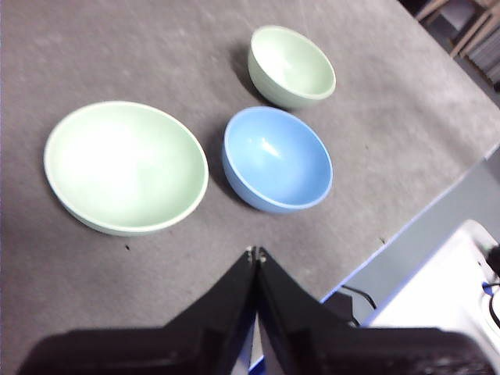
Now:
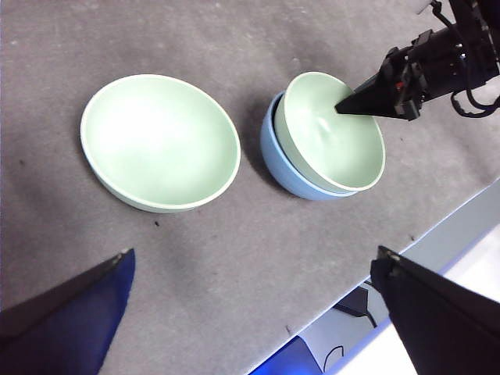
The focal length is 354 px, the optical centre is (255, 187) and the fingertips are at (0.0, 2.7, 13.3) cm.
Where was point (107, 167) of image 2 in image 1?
[74, 195]
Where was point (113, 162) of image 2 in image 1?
[80, 190]
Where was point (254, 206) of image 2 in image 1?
[225, 222]
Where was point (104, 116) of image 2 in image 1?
[69, 144]
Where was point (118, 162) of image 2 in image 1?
[85, 190]
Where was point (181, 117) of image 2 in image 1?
[148, 140]
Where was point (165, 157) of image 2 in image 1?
[133, 180]
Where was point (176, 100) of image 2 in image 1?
[143, 124]
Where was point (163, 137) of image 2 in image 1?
[131, 161]
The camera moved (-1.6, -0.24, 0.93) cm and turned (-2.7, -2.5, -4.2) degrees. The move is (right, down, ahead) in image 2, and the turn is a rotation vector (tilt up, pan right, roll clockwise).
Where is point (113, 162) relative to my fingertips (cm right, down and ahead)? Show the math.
In image 1: (80, 190)
Lens distortion: small, but the shift is too small to rely on once the turn is undone
Depth by eye ≈ 32.9 cm
Right of the camera = (x - centre x) × depth / focal length = (113 - 255) × 32.9 / 354 = -13.2 cm
Down from the camera = (y - centre y) × depth / focal length = (162 - 187) × 32.9 / 354 = -2.3 cm
Offset = (right, down, depth) - fingertips = (-13.2, -2.3, 32.9) - (0.0, 2.7, 13.3) = (-13.2, -5.0, 19.6) cm
Between the fingers? no
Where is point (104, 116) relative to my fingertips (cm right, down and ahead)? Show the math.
In image 1: (69, 144)
Lens distortion: small
Corrected for the turn = (69, 144) rotated by (2.7, 2.5, 4.2) degrees = (91, 115)
Disparity in x = 91 - 104 = -13 px
Pixels from centre = 91 - 255 = -164 px
Depth = (focal length × move right - pixels from centre × move ahead) / disparity = (354 × (-1.6) - (-164) × 0.93) / (-13) = (-566.4 - (-152.52)) / (-13) = -413.88 / (-13) = 31.8 cm
Right of the camera = (x - centre x) × depth / focal length = (104 - 255) × 31.8 / 354 = -13.6 cm
Down from the camera = (y - centre y) × depth / focal length = (116 - 187) × 31.8 / 354 = -6.4 cm
Offset = (right, down, depth) - fingertips = (-13.6, -6.4, 31.8) - (0.0, 2.7, 13.3) = (-13.6, -9.1, 18.5) cm
Between the fingers? no
